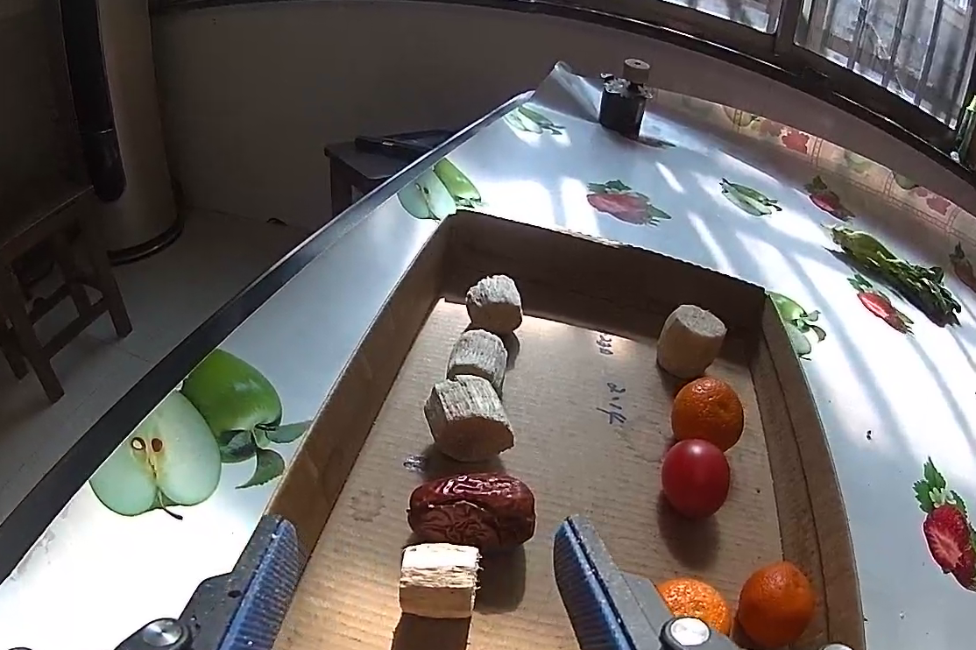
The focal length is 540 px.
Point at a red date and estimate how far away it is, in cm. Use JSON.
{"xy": [484, 511], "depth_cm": 17.6}
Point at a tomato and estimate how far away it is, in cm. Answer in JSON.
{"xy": [693, 467], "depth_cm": 19.1}
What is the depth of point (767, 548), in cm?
19.2
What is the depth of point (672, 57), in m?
1.012
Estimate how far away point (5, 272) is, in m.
0.958
